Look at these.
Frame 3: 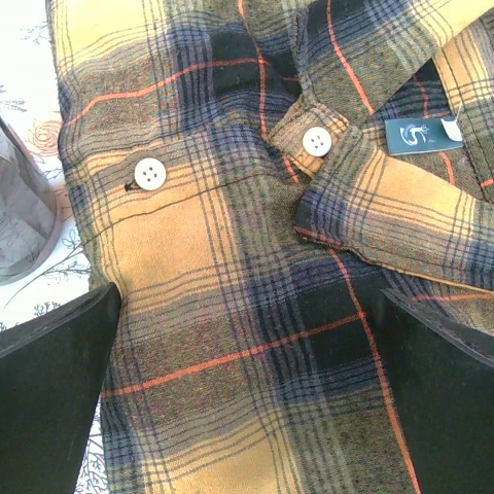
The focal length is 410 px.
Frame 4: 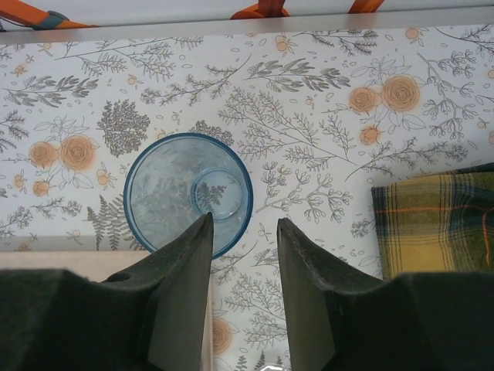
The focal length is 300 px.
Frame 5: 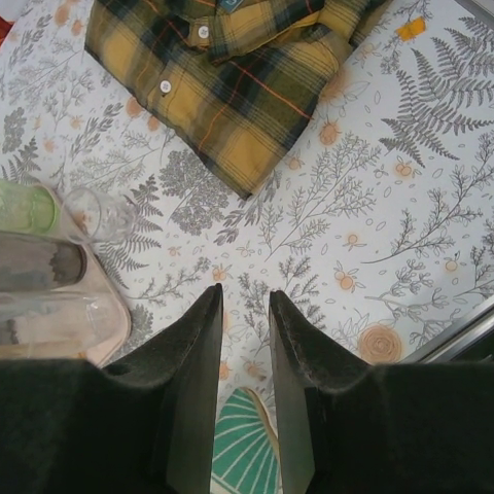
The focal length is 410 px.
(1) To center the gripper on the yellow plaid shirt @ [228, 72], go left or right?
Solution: Left.
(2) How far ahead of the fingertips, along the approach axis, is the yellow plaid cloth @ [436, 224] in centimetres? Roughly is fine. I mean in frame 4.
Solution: About 7 centimeters.
